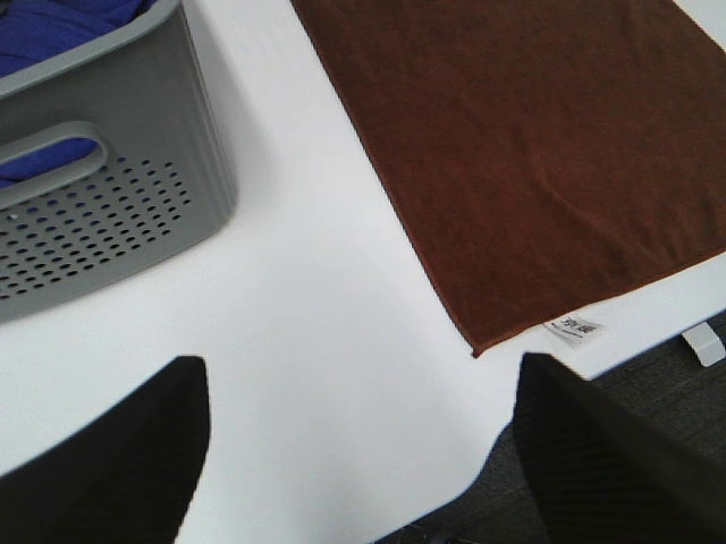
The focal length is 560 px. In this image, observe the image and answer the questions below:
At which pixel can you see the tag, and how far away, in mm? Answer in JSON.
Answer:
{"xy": [575, 331], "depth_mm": 376}

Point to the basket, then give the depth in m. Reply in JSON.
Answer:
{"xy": [103, 214], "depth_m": 0.322}

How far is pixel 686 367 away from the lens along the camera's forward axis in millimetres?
1199

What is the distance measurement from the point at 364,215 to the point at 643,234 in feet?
0.675

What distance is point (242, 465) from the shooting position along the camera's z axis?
1.110 ft

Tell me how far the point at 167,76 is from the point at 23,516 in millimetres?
237

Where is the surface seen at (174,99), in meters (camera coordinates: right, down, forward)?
(-0.093, -0.074, 0.280)

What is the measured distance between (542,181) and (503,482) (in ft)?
2.761

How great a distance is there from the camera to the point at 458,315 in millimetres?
383

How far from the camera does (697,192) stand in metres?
0.433

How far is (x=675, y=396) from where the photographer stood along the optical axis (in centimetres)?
116.9

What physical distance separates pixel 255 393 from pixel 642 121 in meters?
0.375

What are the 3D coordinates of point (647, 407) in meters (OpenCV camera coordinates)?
(0.586, 0.328, 1.158)

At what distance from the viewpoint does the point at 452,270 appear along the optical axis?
0.401 meters

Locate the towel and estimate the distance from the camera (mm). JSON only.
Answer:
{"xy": [533, 147], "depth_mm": 454}

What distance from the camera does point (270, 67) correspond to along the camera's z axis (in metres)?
0.498

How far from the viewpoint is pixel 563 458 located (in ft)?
0.321

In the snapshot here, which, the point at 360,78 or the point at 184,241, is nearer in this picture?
the point at 184,241

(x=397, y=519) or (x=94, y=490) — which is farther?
(x=397, y=519)
